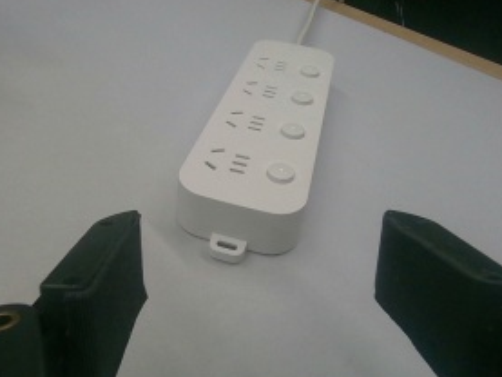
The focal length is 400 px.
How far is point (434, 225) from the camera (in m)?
0.09
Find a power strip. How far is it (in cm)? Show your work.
Position in the image: (251, 162)
Opposite edges: (197, 140), (314, 163)
Apparent size = √((314 − 197)² + (163 − 140)²) = 119 px
True size ≈ 6.6 cm
Depth = focal length × true size ÷ apparent size = 400 × 6.6 ÷ 119 = 22.2 cm
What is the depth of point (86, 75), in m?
0.33
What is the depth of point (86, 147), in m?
0.26
